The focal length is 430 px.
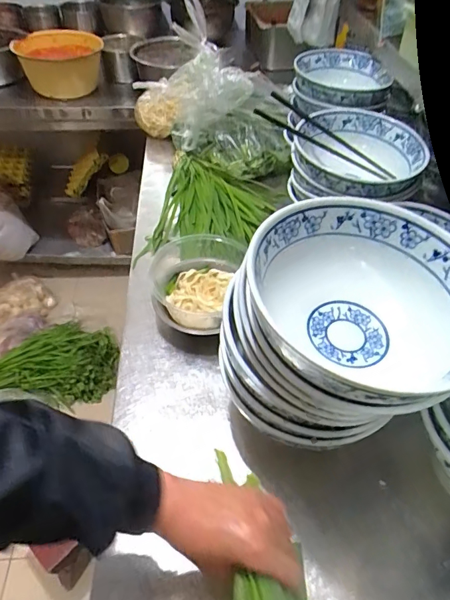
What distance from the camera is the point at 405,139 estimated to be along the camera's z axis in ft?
2.324

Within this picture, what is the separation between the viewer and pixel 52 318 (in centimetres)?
169.4

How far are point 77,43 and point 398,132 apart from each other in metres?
1.192

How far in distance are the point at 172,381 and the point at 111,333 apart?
0.901 meters

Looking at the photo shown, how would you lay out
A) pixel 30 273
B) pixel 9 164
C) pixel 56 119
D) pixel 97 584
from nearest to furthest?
pixel 97 584 → pixel 56 119 → pixel 30 273 → pixel 9 164

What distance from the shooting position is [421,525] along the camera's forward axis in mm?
483

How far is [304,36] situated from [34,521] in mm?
1086

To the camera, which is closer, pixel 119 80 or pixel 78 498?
pixel 78 498

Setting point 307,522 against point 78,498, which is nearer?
point 78,498

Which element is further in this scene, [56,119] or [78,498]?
[56,119]

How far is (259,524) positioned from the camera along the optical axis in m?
0.342

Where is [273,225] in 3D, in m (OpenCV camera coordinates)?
(0.044, -0.069, 0.396)

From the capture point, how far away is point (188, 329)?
61.5cm

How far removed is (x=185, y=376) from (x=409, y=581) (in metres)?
0.349

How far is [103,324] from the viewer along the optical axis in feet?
5.198

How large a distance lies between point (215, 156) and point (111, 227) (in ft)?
2.825

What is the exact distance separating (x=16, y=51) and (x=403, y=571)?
5.053 ft

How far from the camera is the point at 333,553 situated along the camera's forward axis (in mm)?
467

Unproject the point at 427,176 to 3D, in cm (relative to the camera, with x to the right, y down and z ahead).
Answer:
(37.4, -22.8, 79.2)

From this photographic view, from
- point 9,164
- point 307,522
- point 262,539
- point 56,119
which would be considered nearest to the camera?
point 262,539

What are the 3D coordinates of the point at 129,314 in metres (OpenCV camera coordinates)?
(-0.153, 0.024, 0.684)

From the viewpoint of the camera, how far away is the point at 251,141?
0.893 metres

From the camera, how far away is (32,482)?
0.271m
